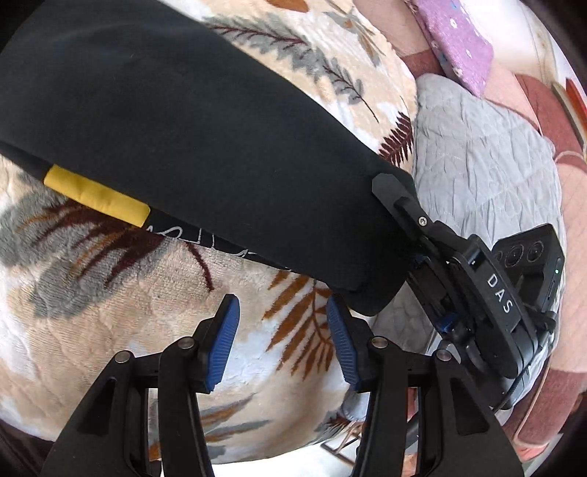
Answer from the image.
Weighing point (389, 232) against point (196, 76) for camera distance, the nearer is point (196, 76).
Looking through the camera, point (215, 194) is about 10.4 centimeters away.
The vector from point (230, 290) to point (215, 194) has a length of 5.9 centimeters.
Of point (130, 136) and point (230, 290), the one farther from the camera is point (230, 290).
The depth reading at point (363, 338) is 8.0 centimeters.
